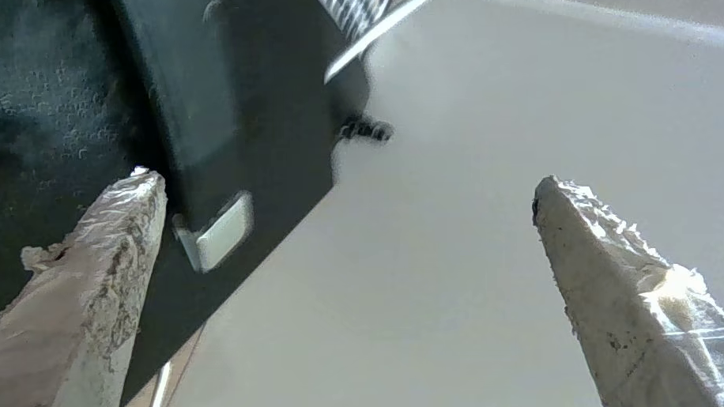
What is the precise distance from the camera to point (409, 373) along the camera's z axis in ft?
1.356

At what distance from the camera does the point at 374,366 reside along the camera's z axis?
424mm

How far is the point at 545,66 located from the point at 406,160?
0.132m

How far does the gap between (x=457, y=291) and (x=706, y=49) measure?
0.811 ft

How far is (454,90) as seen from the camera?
453 millimetres

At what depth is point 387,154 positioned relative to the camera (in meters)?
0.459

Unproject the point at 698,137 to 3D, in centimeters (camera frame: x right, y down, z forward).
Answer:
(23.5, -4.5, 38.4)

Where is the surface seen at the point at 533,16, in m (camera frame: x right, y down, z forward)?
(0.140, -0.154, 0.444)

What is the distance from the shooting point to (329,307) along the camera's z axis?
0.446m

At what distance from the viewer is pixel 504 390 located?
0.383m

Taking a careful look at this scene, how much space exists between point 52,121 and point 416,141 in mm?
352

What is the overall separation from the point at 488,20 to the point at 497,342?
0.271 metres

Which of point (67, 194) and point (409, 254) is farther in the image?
point (409, 254)

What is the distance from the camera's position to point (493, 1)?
459 mm

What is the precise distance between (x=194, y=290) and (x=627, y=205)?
318 mm

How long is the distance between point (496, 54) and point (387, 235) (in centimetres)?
17.8

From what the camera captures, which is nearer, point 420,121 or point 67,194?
point 67,194

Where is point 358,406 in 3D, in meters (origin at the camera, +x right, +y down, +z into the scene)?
(-0.004, 0.172, 0.423)

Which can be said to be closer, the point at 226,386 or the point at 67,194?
the point at 67,194

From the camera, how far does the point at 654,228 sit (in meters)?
0.379

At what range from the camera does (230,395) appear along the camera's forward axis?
45.8 cm
